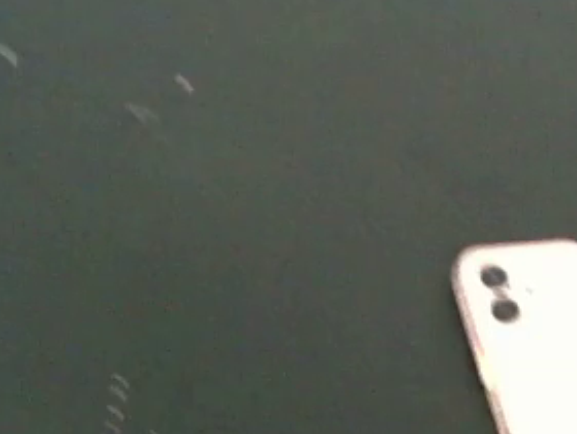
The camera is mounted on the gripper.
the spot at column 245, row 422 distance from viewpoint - 32.6 centimetres
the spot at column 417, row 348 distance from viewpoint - 35.6 centimetres
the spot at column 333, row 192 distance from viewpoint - 40.2 centimetres
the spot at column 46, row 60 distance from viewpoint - 42.9 centimetres
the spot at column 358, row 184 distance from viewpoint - 40.8 centimetres
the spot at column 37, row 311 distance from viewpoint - 34.6 centimetres
